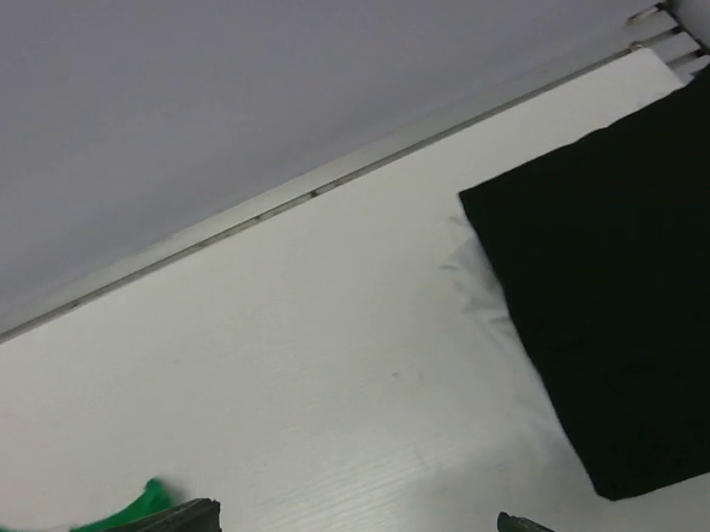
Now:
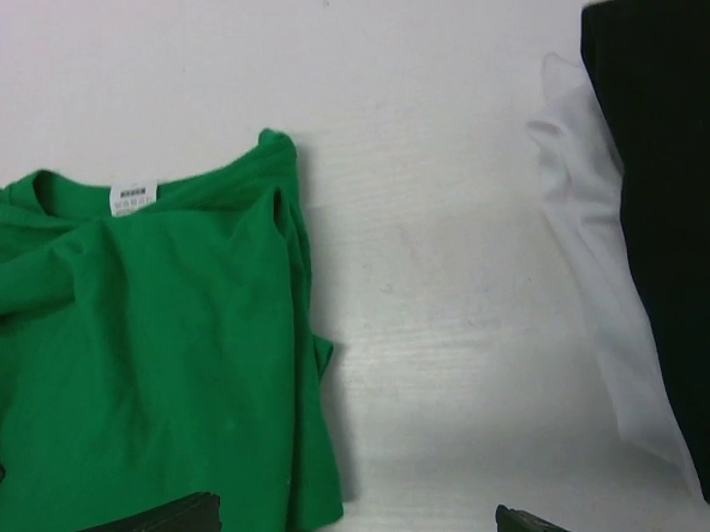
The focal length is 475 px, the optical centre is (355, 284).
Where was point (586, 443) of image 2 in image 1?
out of view
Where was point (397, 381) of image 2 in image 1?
out of view
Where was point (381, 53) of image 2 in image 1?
[245, 379]
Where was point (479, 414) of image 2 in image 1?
out of view
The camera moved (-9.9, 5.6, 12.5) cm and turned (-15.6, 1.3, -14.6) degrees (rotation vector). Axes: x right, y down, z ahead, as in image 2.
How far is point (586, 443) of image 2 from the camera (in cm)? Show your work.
Same point in image 1: out of view, so can't triangulate
Depth by eye ≈ 20.7 cm
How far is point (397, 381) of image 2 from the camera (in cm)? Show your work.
Same point in image 1: out of view, so can't triangulate
Depth by eye ≈ 22.7 cm
